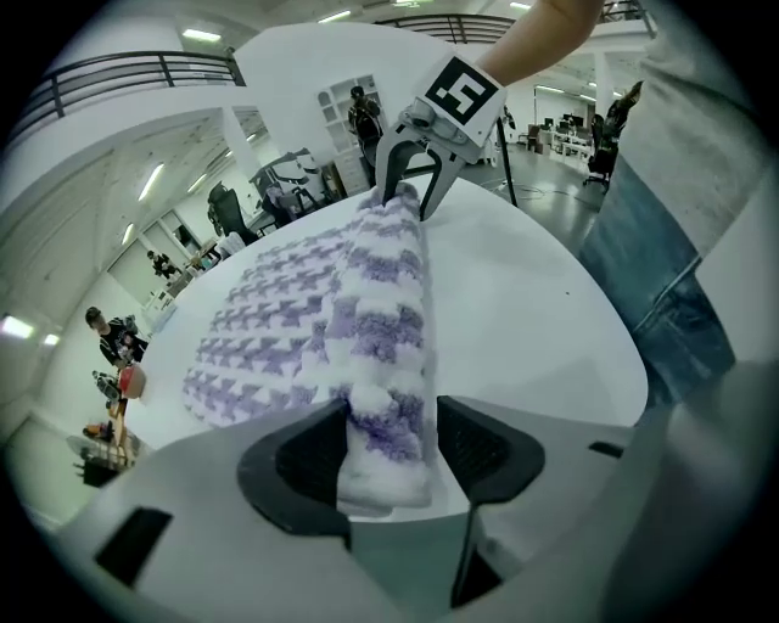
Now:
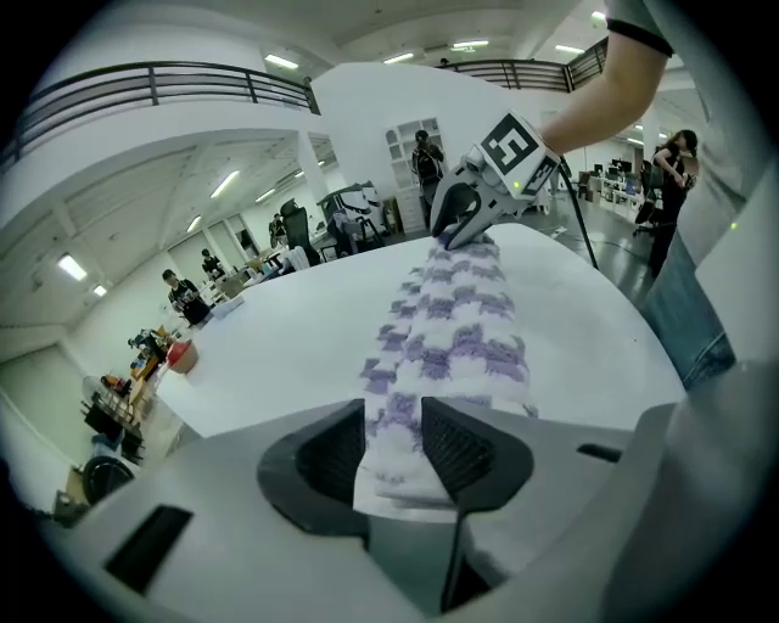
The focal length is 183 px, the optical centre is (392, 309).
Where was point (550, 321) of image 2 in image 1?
[450, 277]
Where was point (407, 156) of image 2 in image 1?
[342, 117]
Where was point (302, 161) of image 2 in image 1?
[229, 139]
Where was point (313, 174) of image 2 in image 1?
[242, 151]
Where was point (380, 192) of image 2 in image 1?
[317, 159]
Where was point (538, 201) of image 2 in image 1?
[485, 154]
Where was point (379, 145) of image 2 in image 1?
[311, 109]
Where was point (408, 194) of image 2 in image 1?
[347, 156]
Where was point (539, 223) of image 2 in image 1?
[486, 175]
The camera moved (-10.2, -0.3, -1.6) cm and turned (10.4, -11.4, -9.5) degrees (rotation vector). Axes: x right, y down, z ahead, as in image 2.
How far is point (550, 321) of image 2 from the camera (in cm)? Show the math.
Match in image 1: (450, 277)
Lens distortion: too large to triangulate
Estimated depth ≈ 19.3 cm
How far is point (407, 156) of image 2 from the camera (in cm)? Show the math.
Match in image 1: (342, 117)
Lens distortion: too large to triangulate
Estimated depth ≈ 305.5 cm
